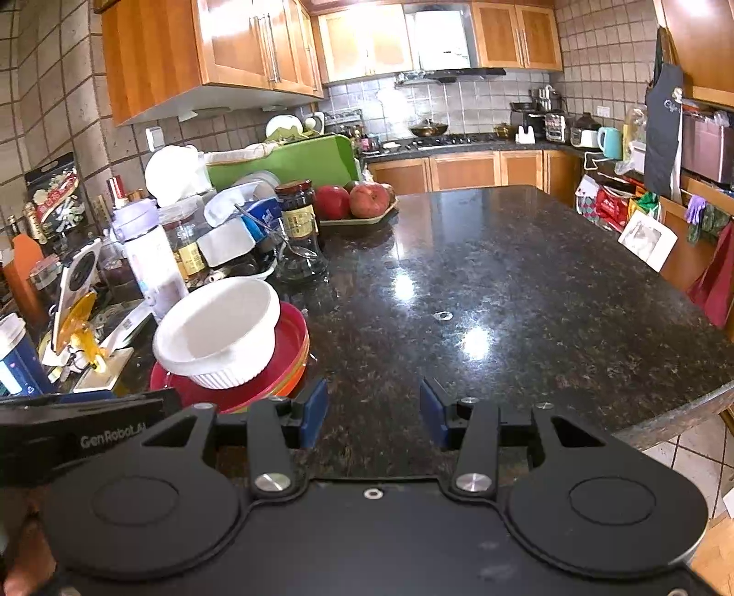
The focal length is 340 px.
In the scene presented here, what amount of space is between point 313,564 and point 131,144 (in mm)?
1214

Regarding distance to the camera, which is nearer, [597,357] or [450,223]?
[597,357]

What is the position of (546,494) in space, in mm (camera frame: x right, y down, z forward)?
(30, 34, 49)

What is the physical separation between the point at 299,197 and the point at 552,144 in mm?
2735

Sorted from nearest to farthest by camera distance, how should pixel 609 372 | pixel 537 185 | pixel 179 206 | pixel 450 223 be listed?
pixel 609 372 < pixel 179 206 < pixel 450 223 < pixel 537 185

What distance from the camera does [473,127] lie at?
297.4cm

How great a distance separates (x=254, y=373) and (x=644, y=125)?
216.1 centimetres

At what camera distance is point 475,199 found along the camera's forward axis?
738 millimetres

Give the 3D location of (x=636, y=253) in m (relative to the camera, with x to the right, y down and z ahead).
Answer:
(1.320, -0.244, 1.360)

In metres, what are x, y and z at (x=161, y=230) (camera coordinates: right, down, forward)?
(-0.283, -0.093, 0.383)

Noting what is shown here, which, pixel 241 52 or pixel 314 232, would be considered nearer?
pixel 314 232

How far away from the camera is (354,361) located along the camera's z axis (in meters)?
0.344

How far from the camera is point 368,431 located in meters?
0.268

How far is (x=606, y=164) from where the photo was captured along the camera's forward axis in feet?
5.921

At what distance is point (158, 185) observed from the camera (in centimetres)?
50.9

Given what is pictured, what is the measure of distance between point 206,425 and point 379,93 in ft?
11.135

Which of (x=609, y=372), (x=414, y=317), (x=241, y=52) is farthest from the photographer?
(x=241, y=52)

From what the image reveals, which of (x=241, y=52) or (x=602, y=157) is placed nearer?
(x=241, y=52)

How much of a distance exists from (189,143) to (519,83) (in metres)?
3.038

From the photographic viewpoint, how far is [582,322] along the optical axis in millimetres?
335

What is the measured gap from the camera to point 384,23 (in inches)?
86.31

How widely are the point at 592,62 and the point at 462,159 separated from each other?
1490 mm

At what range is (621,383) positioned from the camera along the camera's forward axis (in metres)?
0.253
